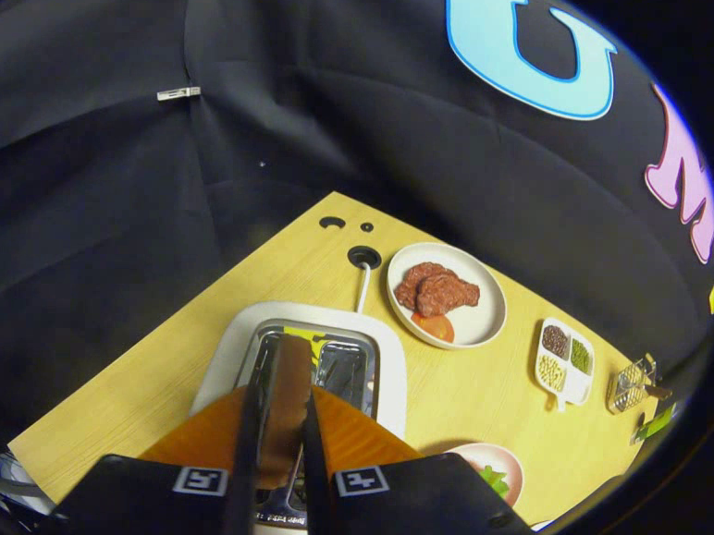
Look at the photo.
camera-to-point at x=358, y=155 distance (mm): 569
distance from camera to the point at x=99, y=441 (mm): 181
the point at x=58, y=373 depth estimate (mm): 432
